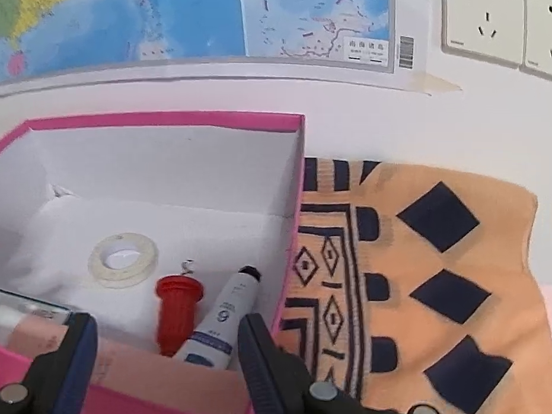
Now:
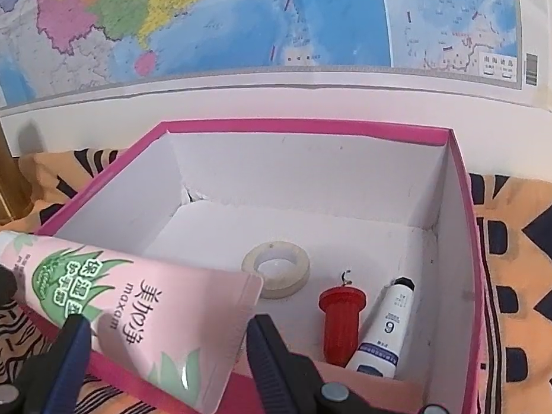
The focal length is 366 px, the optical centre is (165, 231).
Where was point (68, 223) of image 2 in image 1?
out of view
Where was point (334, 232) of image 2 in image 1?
[187, 223]
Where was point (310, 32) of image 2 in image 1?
[163, 26]
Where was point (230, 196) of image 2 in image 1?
[91, 190]
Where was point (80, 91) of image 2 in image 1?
out of view
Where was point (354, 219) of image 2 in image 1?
[210, 209]
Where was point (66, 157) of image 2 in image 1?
out of view
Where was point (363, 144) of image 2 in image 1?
[209, 134]
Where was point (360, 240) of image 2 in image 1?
[212, 230]
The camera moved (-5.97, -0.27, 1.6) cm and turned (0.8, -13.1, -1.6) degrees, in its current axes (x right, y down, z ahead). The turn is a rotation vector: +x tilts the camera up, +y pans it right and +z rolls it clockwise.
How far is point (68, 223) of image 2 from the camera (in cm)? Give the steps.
Match in image 1: out of view, so can't triangulate
Depth by eye ≈ 29.8 cm
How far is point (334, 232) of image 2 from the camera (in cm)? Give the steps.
Match in image 1: (187, 223)
Lens distortion: too large to triangulate
Depth by eye ≈ 31.8 cm
